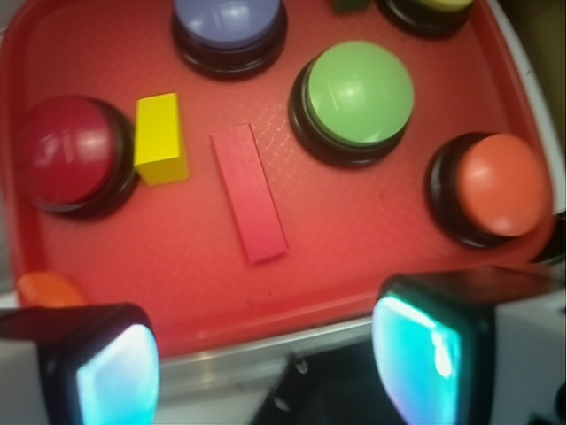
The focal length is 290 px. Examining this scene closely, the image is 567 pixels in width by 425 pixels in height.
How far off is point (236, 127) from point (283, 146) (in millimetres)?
38

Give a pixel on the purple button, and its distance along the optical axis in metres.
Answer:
(228,27), 0.194 metres

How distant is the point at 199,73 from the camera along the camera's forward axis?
22.0 centimetres

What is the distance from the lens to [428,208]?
0.22 metres

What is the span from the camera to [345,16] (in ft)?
0.76

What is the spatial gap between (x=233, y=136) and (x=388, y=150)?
0.364 feet

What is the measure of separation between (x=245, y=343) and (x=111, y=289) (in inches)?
4.05

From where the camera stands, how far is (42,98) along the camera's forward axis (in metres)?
0.21

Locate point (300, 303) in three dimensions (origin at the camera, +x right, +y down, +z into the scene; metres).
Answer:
(0.022, 0.060, 0.202)

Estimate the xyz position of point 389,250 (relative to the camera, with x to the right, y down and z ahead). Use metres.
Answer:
(0.089, 0.025, 0.214)

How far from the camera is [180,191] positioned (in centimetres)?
21.0

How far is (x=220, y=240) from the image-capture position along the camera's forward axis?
209 mm

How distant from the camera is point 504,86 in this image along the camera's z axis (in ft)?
0.75

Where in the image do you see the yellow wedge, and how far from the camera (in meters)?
[162,139], 0.196 meters

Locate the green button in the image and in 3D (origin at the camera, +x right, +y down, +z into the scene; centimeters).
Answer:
(357, 96), at (5.8, -7.9, 18.8)

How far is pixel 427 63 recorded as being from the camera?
23.1 centimetres

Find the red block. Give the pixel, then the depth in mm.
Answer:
(249, 192), 201 mm

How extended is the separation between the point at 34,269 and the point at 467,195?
30.4 centimetres
